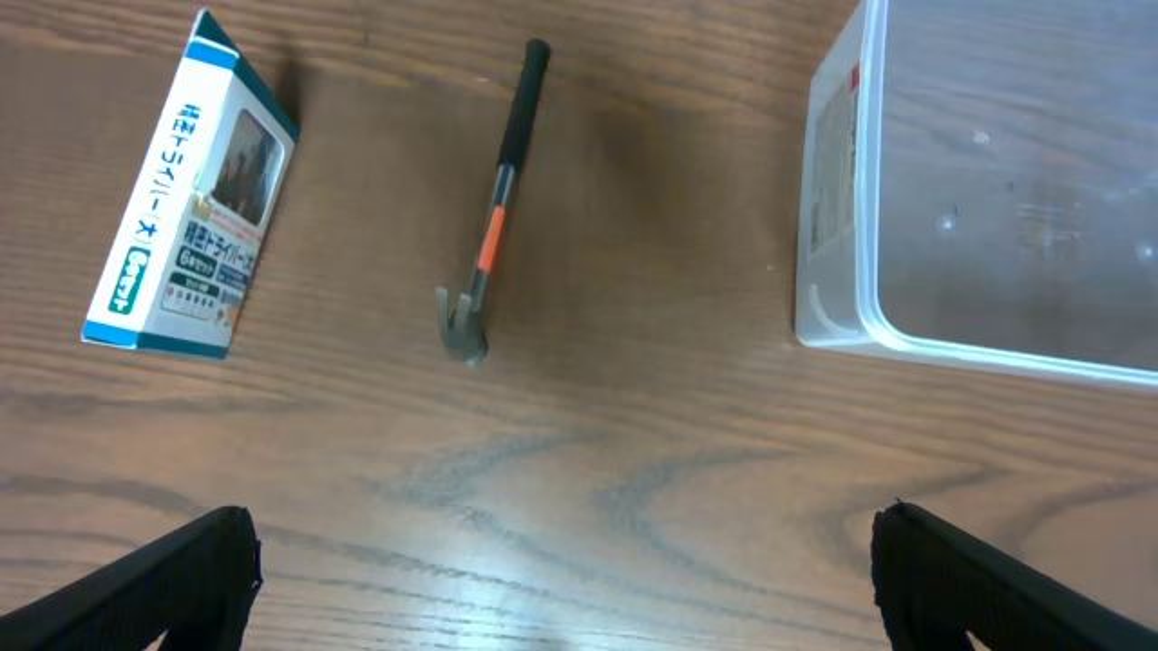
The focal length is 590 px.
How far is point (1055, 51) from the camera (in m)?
0.353
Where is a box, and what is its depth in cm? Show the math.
Location: (187, 245)
Edges: (151, 350), (247, 61)
Span in pixels = √((247 − 151)² + (350 − 61)²) = 305 px
Real span ≈ 13.2 cm
Depth = focal length × real span / span in pixels = 590 × 13.2 / 305 = 25.5 cm
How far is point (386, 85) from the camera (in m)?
0.332
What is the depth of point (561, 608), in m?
0.296
